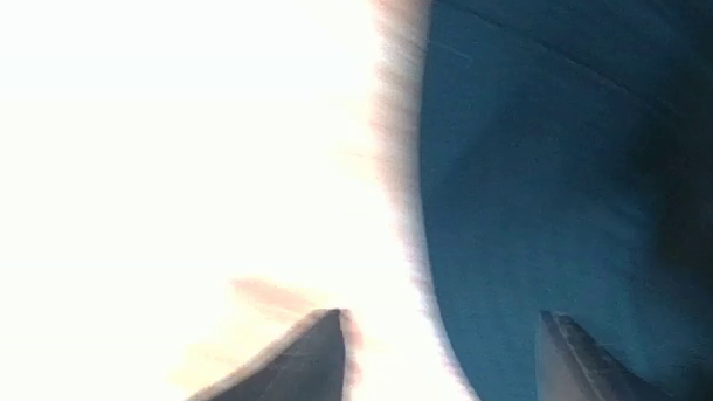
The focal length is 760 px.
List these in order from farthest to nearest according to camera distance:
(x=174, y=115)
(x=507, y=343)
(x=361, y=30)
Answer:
(x=507, y=343) > (x=174, y=115) > (x=361, y=30)

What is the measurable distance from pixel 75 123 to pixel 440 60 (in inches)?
3.40

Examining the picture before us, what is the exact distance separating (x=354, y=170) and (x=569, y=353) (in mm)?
77

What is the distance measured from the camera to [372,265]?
19.9cm

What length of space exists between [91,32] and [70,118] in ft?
0.08

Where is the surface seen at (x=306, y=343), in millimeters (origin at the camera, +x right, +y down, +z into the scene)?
(-8, 23, 123)

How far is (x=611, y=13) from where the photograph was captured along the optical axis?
14.7 centimetres

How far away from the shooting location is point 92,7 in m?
0.16

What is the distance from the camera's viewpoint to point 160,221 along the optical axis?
199mm

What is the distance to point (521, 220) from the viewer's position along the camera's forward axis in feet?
0.59

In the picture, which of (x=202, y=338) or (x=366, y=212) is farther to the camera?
(x=202, y=338)

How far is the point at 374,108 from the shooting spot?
16.9 centimetres

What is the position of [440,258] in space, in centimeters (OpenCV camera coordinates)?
(2.2, 1.5, 19.4)

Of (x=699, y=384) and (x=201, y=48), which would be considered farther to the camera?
(x=699, y=384)

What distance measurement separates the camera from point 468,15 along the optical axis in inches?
5.98

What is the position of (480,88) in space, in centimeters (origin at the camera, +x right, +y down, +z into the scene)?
(2.7, -2.4, 16.2)

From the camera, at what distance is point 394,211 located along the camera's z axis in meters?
0.19

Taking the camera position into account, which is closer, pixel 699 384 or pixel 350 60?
pixel 350 60

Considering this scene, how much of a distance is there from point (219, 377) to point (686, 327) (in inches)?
5.48

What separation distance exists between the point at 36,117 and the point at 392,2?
8.9 centimetres

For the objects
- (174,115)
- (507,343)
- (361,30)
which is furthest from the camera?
(507,343)

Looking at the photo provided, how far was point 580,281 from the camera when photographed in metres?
0.19

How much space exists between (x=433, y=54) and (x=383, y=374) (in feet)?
0.35
